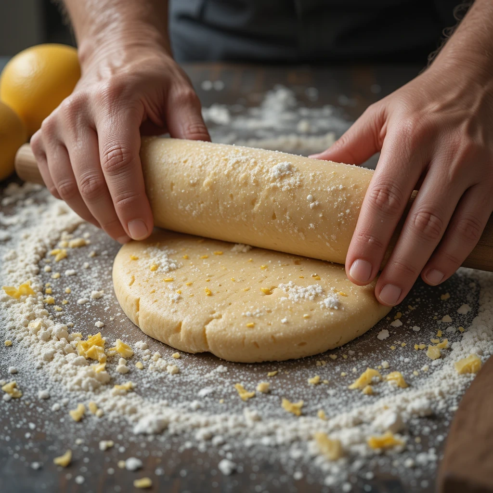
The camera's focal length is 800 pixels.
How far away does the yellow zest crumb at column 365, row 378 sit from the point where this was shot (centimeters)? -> 42.0 centimeters, roughly.
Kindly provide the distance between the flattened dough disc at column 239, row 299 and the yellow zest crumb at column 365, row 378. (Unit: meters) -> Best guess: 0.083 meters.
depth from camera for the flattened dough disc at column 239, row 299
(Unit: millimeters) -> The camera is 451 millimeters from the flattened dough disc at column 239, row 299.
